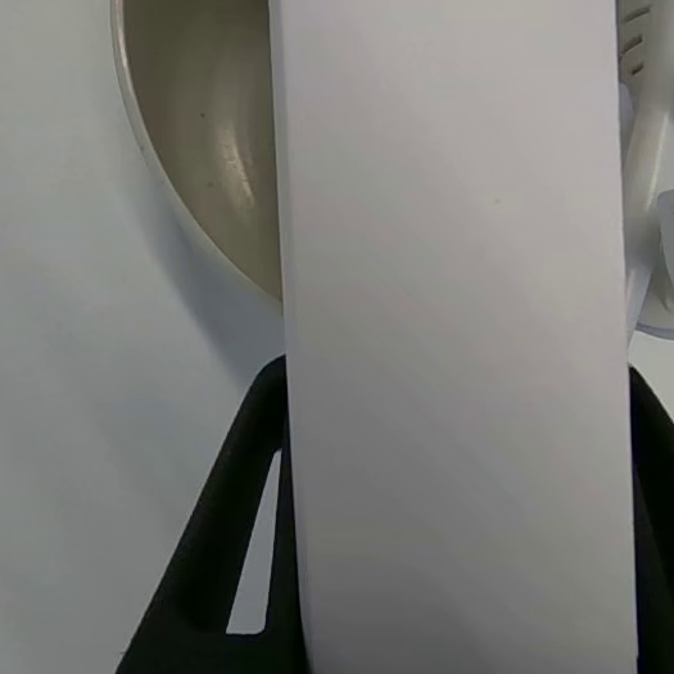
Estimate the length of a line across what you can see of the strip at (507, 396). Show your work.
Real size ≈ 3.2 cm
Edges: (289, 405), (626, 392)
Apparent size = sqrt((626 - 289)^2 + (405 - 392)^2) = 337 px
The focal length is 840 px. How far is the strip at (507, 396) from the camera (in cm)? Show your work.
Distance from the camera = focal length * real size / apparent size = 840 * 3.2 / 337 = 8.0 cm
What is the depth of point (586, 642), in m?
0.081
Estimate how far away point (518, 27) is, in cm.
7.8
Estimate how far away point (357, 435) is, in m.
0.081
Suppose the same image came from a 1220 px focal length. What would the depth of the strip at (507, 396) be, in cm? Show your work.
Distance from the camera = focal length * real size / apparent size = 1220 * 3.2 / 337 = 11.6 cm
